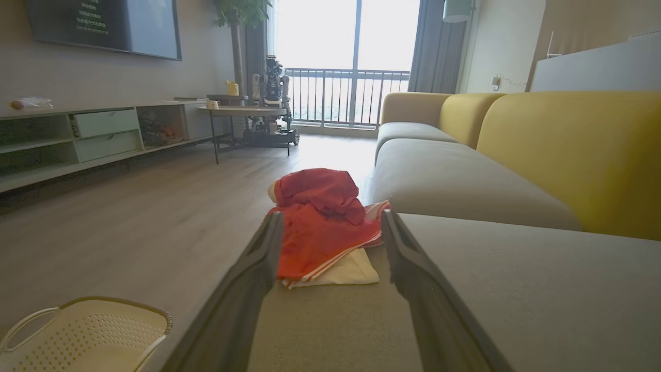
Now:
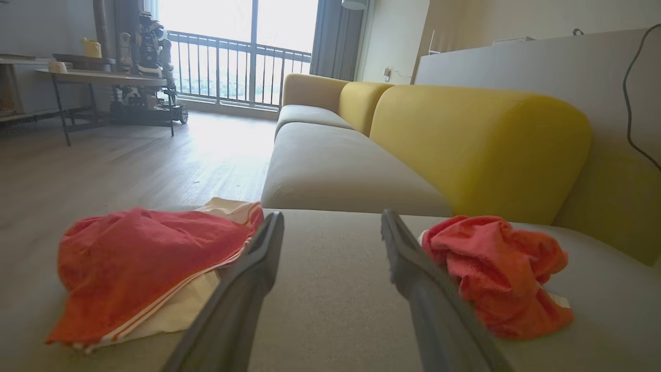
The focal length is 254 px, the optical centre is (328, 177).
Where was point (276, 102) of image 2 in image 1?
[373, 121]
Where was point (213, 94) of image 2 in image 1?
[318, 118]
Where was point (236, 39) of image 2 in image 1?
[340, 68]
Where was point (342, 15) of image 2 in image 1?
[443, 30]
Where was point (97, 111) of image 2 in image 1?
[234, 137]
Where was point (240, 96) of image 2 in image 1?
[342, 118]
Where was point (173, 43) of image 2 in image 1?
[290, 78]
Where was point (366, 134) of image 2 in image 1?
[473, 146]
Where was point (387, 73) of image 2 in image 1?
[496, 82]
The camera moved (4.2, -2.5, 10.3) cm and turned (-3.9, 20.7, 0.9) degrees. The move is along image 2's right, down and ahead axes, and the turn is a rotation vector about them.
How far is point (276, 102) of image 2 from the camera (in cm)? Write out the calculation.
In image 1: (373, 121)
Lens distortion: small
Without the rotation = (373, 121) rotated by (3.9, -20.7, -0.9) degrees = (279, 102)
Shift in x = 279 - 276 = 3 px, too small to triangulate
Estimated depth ≈ 355.4 cm
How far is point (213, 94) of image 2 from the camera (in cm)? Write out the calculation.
In image 1: (318, 118)
Lens distortion: small
Without the rotation = (318, 118) rotated by (3.9, -20.7, -0.9) degrees = (218, 94)
Shift in x = 218 - 213 = 5 px, too small to triangulate
Estimated depth ≈ 340.4 cm
